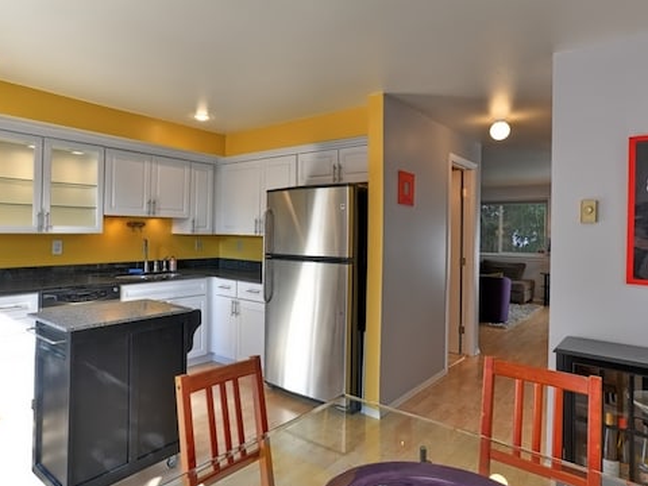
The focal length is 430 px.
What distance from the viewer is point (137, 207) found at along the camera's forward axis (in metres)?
3.87

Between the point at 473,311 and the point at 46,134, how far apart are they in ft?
14.6

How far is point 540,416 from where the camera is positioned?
159 centimetres

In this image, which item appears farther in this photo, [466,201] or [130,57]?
[466,201]

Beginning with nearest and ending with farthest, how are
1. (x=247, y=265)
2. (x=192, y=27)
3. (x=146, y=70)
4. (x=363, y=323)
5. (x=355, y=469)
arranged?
(x=355, y=469), (x=192, y=27), (x=146, y=70), (x=363, y=323), (x=247, y=265)

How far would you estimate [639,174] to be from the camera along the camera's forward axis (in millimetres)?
2298

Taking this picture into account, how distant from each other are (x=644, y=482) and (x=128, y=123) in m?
4.23

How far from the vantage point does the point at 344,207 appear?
319 centimetres

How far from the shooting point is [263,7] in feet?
6.42

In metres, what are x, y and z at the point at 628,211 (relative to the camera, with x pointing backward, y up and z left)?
(-2.33, 0.16, -1.54)

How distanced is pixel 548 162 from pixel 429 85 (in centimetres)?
378

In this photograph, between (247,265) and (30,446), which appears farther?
(247,265)

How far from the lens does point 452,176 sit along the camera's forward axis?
4.84 metres

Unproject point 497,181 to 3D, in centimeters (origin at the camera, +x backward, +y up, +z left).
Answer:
(-849, 118, -327)

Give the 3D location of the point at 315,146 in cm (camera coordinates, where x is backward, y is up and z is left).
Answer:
(-377, 84, 9)

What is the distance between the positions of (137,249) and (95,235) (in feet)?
1.46

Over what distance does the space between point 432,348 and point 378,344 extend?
1.00 metres

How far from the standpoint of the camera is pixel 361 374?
3.32 metres

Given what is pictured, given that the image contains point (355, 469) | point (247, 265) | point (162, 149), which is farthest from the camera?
point (247, 265)

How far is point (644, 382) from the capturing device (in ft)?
6.86

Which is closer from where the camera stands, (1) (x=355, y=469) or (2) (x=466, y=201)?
(1) (x=355, y=469)

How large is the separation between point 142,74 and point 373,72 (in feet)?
5.08

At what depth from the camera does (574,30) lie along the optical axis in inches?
88.4
